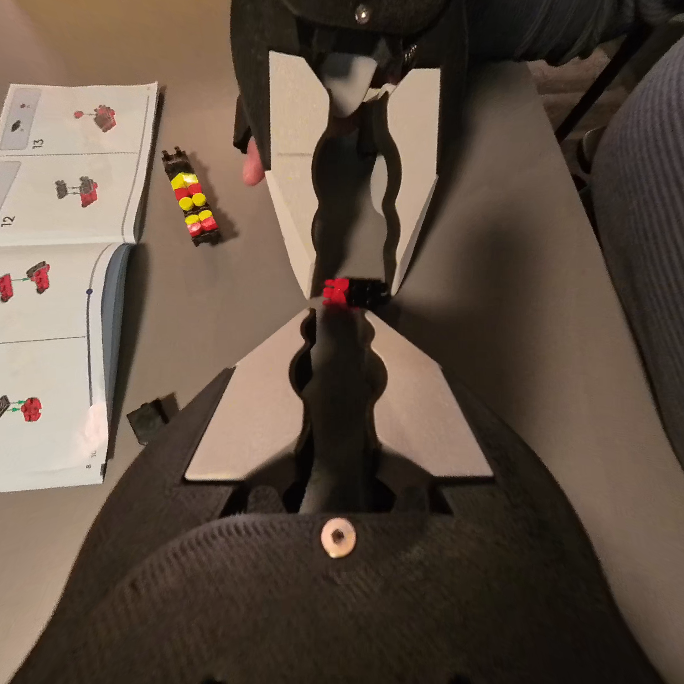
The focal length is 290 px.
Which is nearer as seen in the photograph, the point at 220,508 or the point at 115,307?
the point at 220,508

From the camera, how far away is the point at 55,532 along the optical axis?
0.133 meters

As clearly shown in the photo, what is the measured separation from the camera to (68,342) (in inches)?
5.62

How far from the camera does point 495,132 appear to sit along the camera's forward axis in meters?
0.218

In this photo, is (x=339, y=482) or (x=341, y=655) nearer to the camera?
(x=341, y=655)

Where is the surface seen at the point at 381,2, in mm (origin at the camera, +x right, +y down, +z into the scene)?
(15, -131, 111)

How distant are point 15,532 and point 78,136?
0.781ft

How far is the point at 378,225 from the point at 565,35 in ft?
0.729

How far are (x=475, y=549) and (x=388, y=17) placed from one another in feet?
0.575

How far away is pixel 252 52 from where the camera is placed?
0.111 meters

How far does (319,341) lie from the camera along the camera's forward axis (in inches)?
6.52

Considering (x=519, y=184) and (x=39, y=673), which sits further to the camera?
(x=519, y=184)

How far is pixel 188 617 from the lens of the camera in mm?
41

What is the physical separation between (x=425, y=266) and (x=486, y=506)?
0.493 ft

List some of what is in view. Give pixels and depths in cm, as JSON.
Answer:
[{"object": "open instruction booklet", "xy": [55, 259], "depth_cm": 15.4}, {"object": "grey fabric seat", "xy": [644, 259], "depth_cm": 15.5}]

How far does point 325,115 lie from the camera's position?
123 mm

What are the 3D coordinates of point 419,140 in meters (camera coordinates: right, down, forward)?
(0.036, -0.094, 0.134)

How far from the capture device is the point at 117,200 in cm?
18.2
